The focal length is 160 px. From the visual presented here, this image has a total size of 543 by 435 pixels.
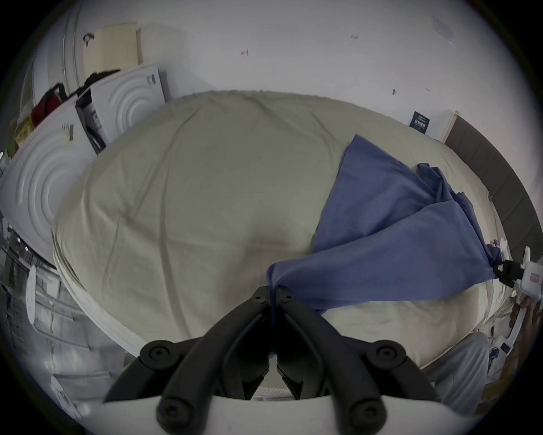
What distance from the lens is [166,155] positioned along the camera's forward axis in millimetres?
304

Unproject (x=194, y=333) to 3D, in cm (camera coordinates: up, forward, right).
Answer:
(-11.8, 12.4, -7.8)

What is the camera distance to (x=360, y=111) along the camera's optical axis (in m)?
0.614

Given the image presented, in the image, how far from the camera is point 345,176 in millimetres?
262

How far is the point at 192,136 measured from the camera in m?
0.351

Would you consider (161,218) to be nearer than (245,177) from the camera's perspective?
Yes

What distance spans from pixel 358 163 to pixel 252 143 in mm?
225

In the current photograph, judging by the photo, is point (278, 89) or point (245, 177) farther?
point (278, 89)

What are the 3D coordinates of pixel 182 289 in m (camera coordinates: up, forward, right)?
(-0.079, 0.151, -0.099)

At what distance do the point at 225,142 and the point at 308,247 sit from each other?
0.286m

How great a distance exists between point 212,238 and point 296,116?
44.4 centimetres

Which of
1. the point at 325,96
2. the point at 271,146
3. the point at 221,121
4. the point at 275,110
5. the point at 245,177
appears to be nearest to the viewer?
the point at 245,177

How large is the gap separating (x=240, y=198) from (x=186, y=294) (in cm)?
14.6

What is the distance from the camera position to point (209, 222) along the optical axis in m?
0.205

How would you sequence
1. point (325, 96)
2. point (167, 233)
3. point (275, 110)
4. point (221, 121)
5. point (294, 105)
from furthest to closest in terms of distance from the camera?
point (325, 96) > point (294, 105) > point (275, 110) > point (221, 121) > point (167, 233)

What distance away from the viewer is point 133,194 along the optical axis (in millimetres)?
235

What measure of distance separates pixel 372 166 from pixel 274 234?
25.3 cm

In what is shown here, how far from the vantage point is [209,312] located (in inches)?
5.48

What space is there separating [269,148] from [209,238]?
22.1cm

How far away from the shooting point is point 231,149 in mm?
307

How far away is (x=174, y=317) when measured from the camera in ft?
0.428

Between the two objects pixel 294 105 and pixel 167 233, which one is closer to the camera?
pixel 167 233

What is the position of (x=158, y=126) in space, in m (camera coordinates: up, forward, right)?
(0.335, 0.428, -0.411)
